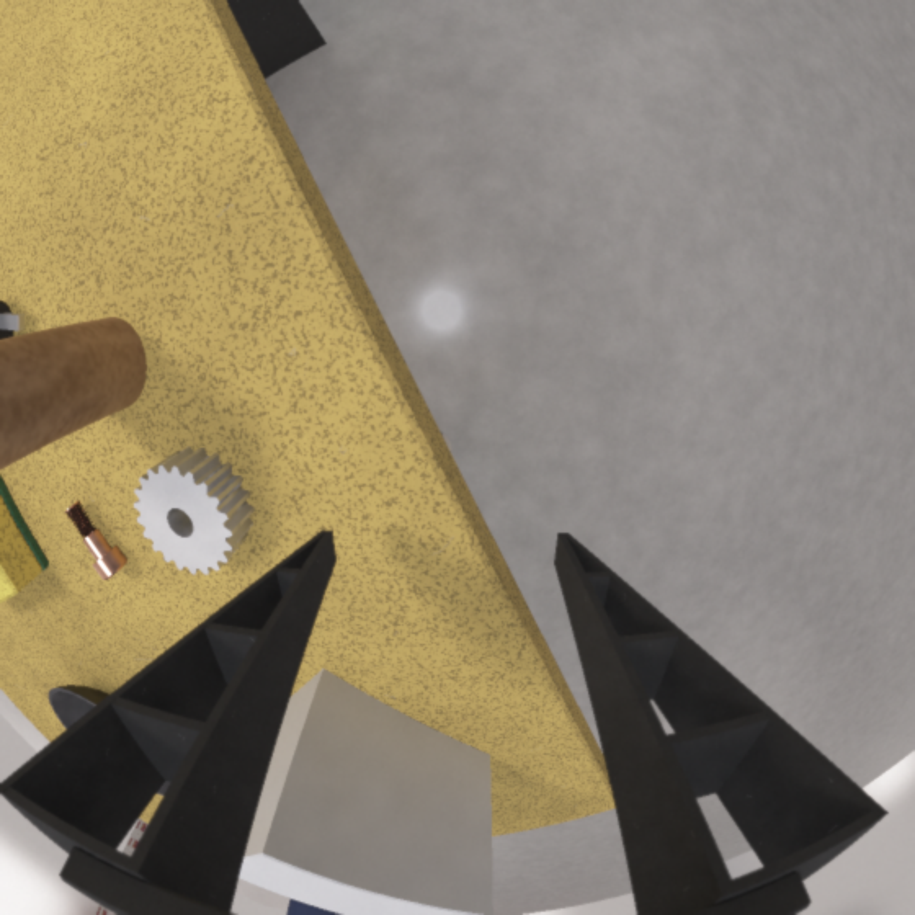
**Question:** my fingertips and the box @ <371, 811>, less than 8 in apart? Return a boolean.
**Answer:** True

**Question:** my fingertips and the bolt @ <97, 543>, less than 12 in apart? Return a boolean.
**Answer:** True

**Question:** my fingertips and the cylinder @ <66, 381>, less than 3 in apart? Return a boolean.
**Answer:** False

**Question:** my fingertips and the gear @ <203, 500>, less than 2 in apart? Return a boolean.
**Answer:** False

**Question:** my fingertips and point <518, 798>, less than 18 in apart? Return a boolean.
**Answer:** True

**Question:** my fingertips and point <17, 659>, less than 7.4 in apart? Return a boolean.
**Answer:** False

